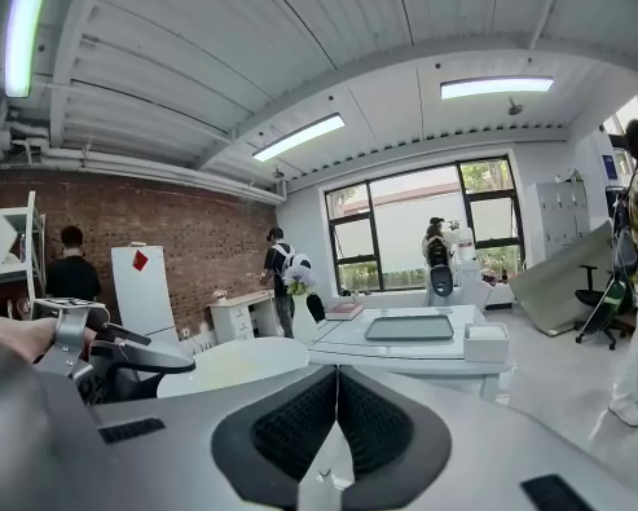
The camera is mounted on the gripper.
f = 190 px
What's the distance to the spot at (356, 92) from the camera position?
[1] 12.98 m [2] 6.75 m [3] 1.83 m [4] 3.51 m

[3]

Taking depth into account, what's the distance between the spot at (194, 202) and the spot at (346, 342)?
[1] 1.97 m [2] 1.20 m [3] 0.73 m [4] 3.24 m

[4]

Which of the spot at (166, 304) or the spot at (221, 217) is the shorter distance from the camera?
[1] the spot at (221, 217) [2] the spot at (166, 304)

[2]

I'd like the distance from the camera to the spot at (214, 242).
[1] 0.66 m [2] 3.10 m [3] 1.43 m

[2]

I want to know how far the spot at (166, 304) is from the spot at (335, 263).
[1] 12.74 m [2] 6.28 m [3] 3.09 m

[3]

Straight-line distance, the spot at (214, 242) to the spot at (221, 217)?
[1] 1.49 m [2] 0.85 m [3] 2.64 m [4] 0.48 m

[4]

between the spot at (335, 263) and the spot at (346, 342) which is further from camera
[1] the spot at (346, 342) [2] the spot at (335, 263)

[2]

